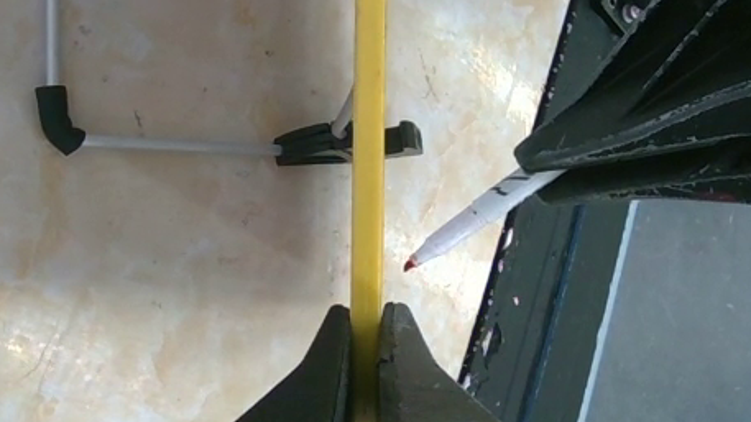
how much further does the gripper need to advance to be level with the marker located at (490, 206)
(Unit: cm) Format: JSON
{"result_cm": 8.2}
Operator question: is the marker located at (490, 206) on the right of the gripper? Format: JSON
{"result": true}
